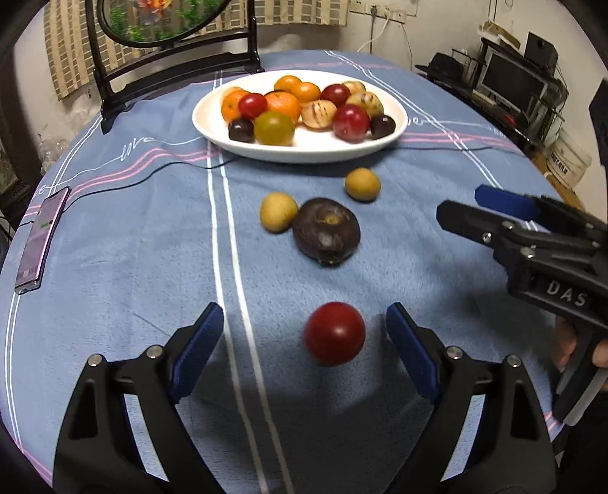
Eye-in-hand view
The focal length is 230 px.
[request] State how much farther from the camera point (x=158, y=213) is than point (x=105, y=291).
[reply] 0.044 m
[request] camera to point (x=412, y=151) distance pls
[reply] 0.227 m
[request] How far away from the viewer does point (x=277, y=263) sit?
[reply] 0.149 m
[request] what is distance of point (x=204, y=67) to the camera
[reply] 0.354 m
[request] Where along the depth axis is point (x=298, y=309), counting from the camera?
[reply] 0.131 m
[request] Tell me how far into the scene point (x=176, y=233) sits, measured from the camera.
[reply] 0.160 m
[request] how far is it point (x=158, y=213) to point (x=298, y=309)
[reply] 0.142 m
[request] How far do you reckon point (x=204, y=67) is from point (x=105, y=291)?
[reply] 0.464 m
